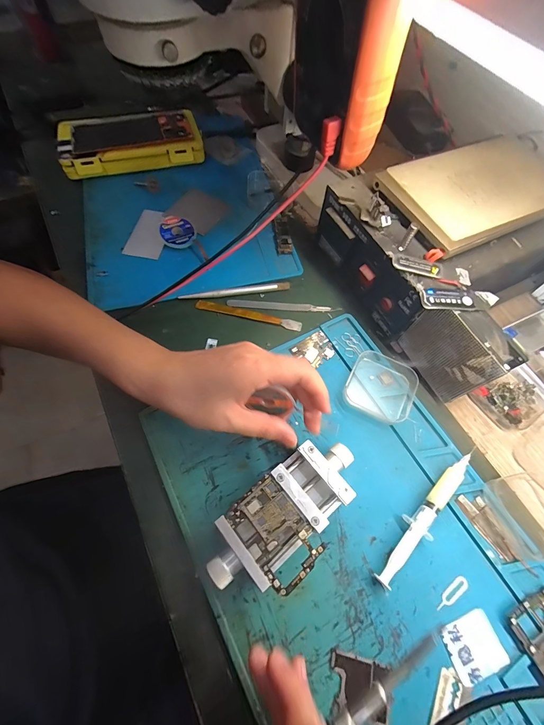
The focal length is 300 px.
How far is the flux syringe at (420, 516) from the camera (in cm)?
25.7
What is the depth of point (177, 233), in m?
0.37
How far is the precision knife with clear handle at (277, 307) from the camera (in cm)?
35.2
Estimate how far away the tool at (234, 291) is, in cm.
35.4
